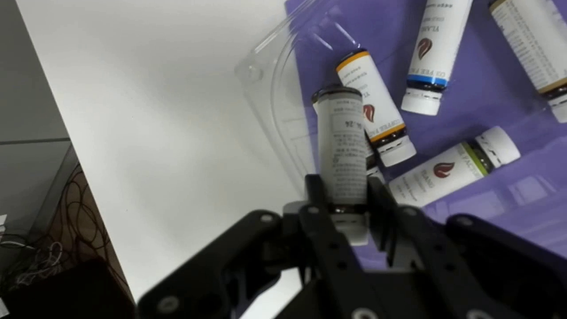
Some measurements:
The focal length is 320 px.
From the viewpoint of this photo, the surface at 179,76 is three hundred thirteen millimetres away.
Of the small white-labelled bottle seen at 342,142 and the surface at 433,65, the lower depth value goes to the small white-labelled bottle seen at 342,142.
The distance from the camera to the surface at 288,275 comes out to two hundred eighty-six millimetres.
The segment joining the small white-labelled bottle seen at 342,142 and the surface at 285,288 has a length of one hundred eighty-three millimetres.
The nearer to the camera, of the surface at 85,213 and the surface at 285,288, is the surface at 285,288.
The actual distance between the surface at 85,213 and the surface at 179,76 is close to one thousand six hundred sixty-two millimetres.
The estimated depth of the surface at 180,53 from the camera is three hundred nine millimetres.
